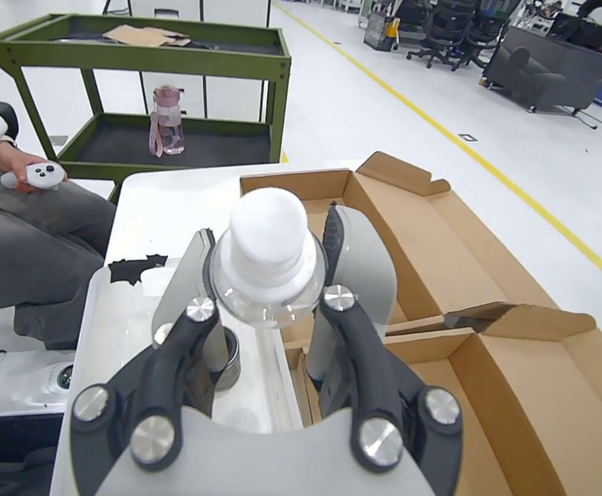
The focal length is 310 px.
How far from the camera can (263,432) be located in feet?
1.096

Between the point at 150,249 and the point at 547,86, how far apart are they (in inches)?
139.32

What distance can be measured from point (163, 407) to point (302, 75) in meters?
3.300

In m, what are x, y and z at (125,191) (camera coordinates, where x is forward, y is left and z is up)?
(0.565, 0.344, 0.109)

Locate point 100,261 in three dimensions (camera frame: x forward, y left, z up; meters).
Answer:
(0.648, 0.450, -0.030)

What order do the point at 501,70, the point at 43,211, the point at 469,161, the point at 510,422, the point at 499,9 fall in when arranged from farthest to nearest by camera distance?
the point at 499,9
the point at 501,70
the point at 469,161
the point at 43,211
the point at 510,422

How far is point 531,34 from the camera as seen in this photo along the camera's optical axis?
2657 millimetres

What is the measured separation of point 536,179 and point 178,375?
254.2 cm

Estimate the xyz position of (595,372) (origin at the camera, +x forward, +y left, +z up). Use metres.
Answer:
(0.418, -0.407, -0.174)

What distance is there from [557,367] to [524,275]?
6.72 inches

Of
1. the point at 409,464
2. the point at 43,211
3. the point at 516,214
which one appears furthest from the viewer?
the point at 516,214

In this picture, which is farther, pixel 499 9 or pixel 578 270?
pixel 499 9

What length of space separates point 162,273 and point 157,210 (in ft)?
0.757

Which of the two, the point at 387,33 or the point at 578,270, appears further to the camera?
the point at 387,33

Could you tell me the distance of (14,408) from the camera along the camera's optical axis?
491 mm

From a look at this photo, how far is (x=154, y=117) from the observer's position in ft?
2.990

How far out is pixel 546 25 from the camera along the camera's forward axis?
2.837 m

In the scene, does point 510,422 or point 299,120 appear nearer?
point 510,422

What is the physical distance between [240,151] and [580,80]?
333.0cm

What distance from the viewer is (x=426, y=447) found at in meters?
0.065

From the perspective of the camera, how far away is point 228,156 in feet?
3.306

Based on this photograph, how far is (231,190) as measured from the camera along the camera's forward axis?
60.1 cm

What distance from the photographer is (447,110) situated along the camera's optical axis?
2.680 meters
